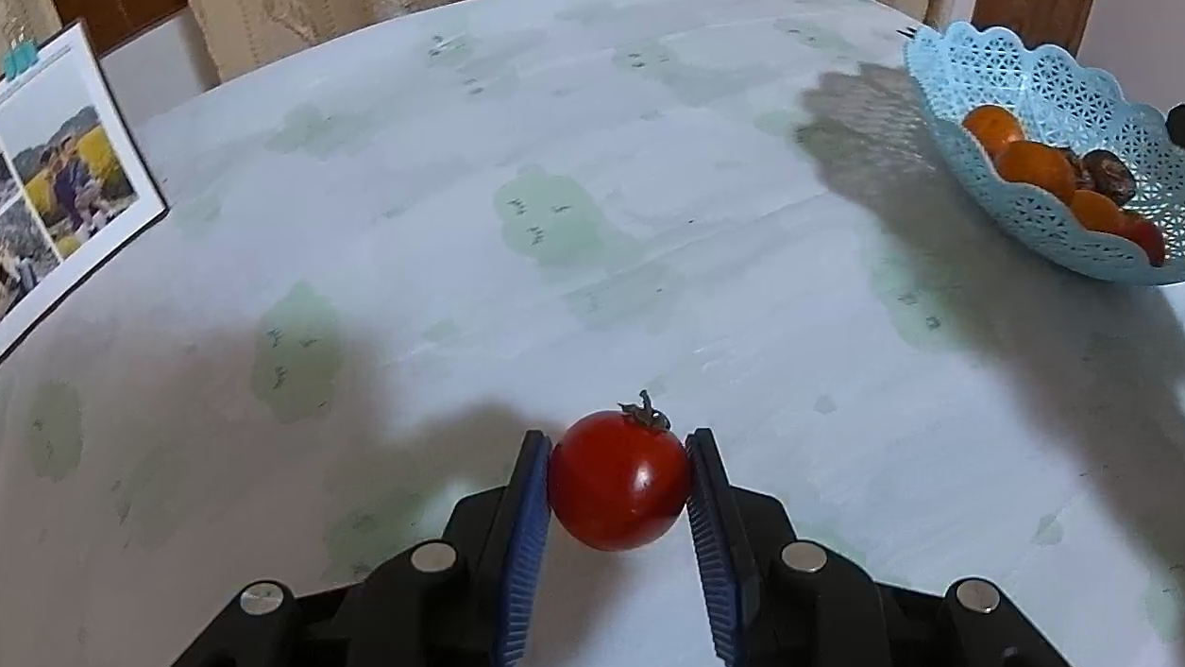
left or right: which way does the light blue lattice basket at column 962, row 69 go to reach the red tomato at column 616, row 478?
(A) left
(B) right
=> A
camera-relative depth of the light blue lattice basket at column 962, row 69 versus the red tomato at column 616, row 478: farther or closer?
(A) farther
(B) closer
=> A
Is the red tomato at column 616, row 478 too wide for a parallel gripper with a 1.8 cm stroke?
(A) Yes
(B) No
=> A
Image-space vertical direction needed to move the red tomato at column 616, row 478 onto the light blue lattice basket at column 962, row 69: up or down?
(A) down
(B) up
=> B
